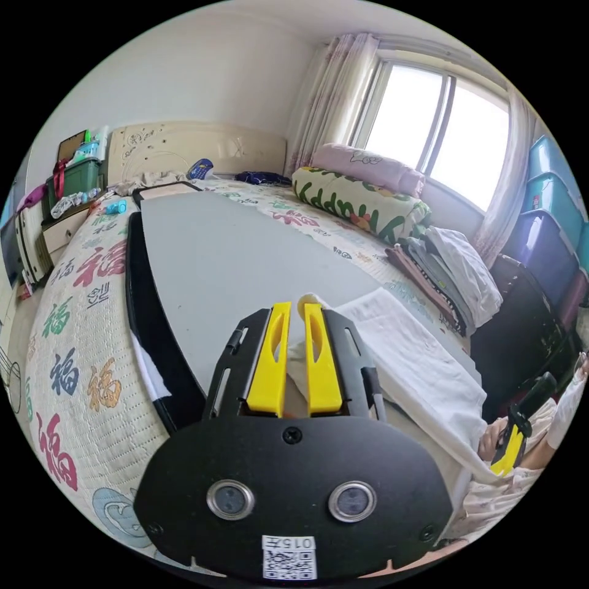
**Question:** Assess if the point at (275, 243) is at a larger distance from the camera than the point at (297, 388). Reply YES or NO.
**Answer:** YES.

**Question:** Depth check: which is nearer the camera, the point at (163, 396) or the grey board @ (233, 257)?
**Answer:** The point at (163, 396).

